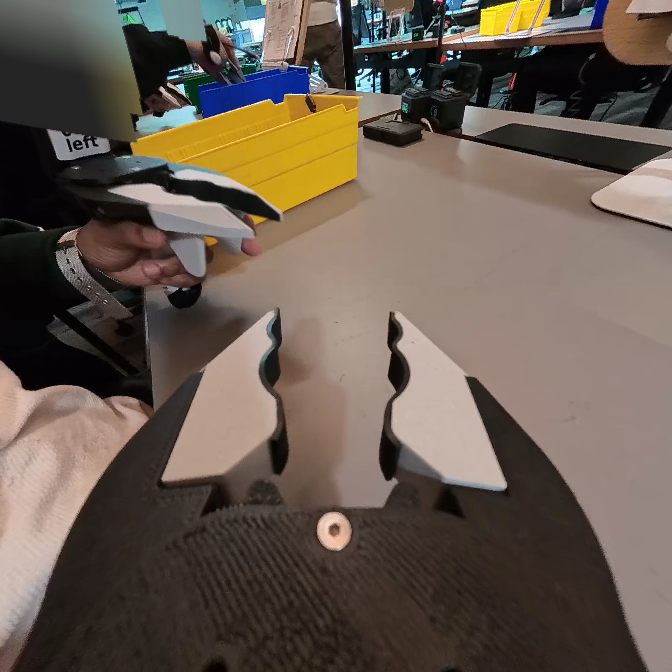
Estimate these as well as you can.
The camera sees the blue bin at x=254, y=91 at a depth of 71 cm.
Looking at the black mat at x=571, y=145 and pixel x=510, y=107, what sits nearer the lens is the black mat at x=571, y=145.
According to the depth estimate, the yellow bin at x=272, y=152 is 36 cm from the camera.
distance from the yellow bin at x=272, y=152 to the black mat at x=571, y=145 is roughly 45 cm
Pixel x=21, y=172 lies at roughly 66 cm from the camera.
